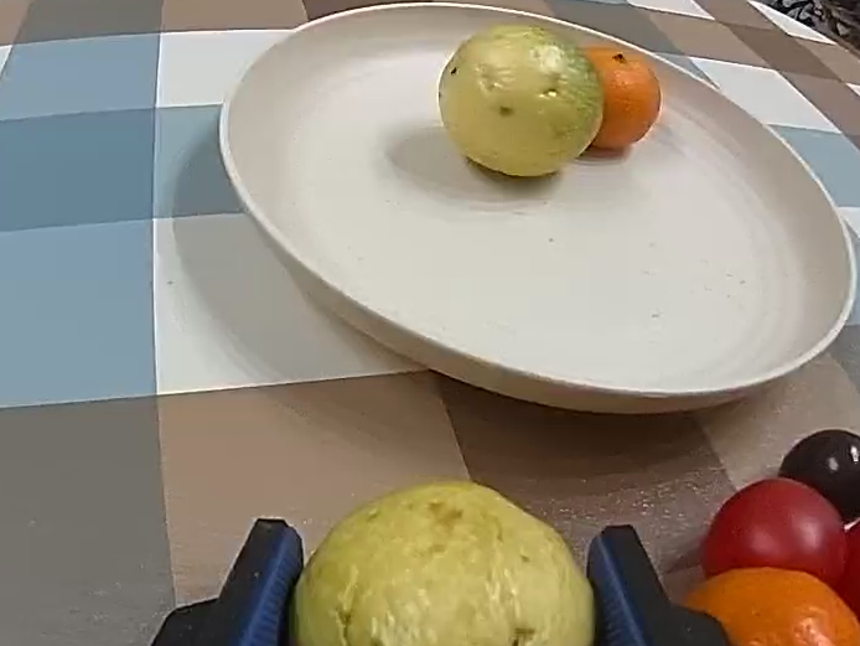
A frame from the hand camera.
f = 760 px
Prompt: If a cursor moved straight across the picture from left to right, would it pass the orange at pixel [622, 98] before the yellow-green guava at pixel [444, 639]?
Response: no

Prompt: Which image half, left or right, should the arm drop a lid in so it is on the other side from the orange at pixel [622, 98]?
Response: left

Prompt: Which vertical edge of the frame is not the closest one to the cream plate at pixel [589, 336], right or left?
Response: left

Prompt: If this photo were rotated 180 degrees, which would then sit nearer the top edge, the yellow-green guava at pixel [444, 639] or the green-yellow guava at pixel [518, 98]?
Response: the yellow-green guava

